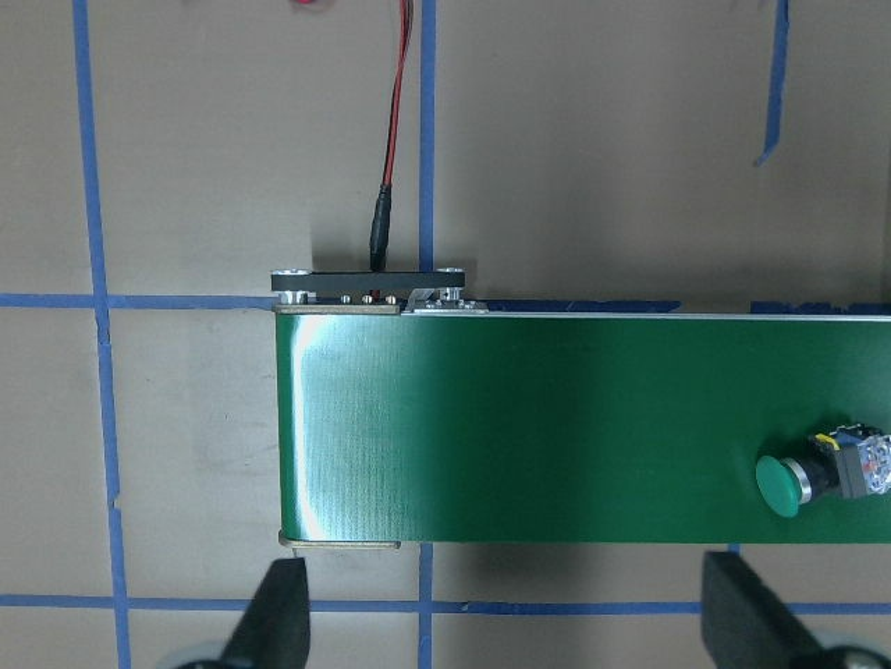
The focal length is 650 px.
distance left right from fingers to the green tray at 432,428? Left by 2.5 cm.
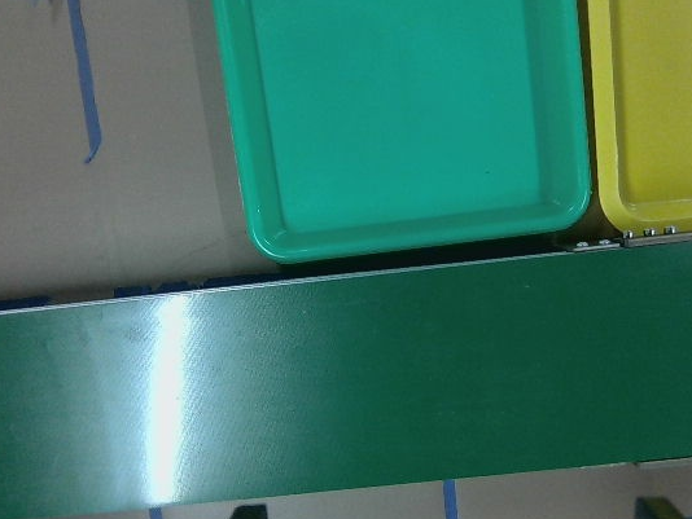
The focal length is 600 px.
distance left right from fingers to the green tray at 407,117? Left by 1.0 cm.
